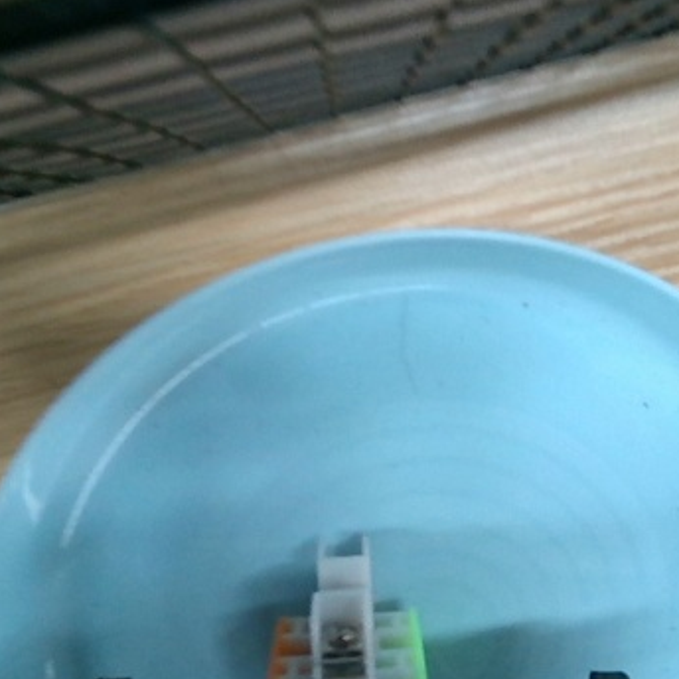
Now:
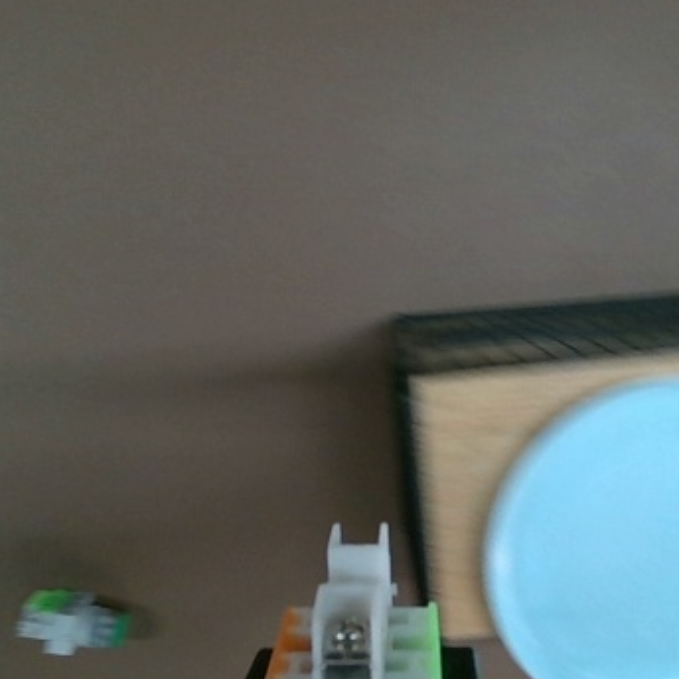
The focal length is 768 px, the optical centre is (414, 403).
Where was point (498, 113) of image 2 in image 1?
out of view
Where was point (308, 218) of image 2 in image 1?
out of view
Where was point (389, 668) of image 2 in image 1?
moved
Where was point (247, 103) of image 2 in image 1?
out of view
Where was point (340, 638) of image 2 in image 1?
moved
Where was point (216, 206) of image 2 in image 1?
out of view
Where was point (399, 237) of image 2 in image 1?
out of view
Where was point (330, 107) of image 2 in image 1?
out of view
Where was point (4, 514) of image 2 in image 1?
out of view
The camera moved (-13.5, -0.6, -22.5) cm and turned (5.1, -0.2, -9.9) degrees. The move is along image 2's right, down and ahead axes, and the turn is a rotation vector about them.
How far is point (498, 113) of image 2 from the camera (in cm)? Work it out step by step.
In image 1: out of view, so can't triangulate
Depth ≈ 49.5 cm
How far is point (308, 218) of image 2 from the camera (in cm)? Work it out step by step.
In image 1: out of view, so can't triangulate
Depth ≈ 50.3 cm
